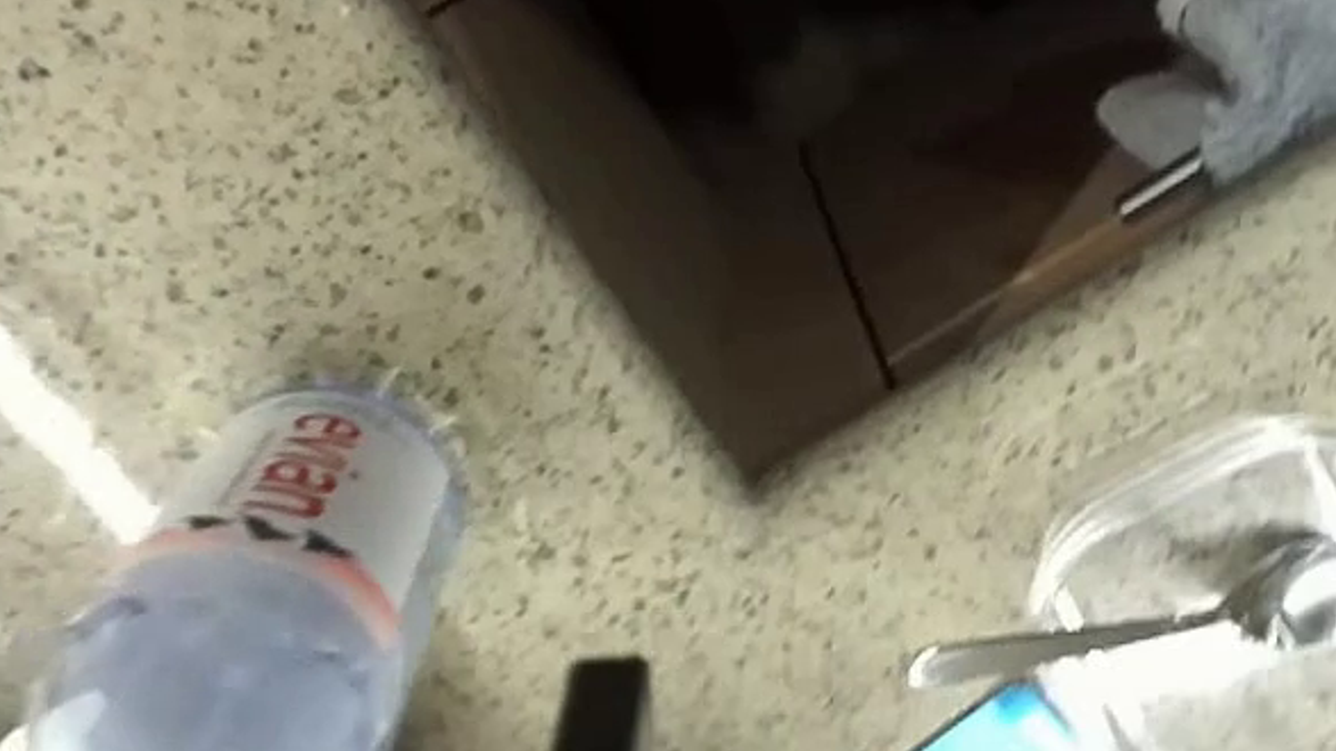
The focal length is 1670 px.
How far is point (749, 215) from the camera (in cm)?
109.7
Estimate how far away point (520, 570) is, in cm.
54.6
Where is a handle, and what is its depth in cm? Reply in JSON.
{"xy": [1011, 654], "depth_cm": 54.9}
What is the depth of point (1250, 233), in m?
0.523
